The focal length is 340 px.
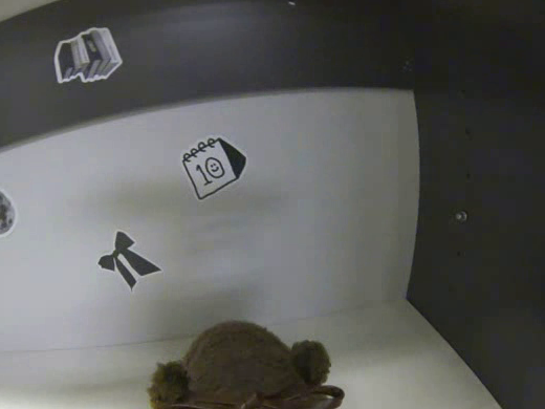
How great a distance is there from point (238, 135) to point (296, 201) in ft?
0.222

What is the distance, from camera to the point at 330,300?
0.280 metres

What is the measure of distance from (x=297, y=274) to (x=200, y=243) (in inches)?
3.27

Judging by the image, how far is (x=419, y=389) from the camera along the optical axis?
18.9 cm

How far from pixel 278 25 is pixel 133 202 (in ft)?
0.592

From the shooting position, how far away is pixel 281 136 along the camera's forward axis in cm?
23.3

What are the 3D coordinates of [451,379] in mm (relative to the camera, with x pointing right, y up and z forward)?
(145, -131, 194)

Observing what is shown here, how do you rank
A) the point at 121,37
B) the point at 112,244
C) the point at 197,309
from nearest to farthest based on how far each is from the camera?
the point at 121,37
the point at 112,244
the point at 197,309

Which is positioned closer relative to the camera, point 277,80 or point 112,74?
point 112,74

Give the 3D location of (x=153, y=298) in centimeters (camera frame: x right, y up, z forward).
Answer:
(-9.1, -8.2, 23.8)

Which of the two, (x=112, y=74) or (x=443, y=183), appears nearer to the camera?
(x=112, y=74)

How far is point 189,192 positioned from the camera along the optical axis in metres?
0.226

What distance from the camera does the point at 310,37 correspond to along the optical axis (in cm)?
22.0

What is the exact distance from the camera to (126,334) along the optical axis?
0.787 feet

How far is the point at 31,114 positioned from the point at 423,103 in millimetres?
286

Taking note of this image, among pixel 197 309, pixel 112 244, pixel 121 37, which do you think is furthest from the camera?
pixel 197 309

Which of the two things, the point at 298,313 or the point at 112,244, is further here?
the point at 298,313

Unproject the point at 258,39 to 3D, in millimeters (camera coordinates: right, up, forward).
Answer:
(-1, 133, 212)

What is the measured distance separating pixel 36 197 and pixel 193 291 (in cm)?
14.5

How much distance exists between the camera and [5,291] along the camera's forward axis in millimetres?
202

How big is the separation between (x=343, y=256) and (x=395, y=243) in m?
0.052

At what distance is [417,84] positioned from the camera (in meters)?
0.236

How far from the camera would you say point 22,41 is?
0.543ft
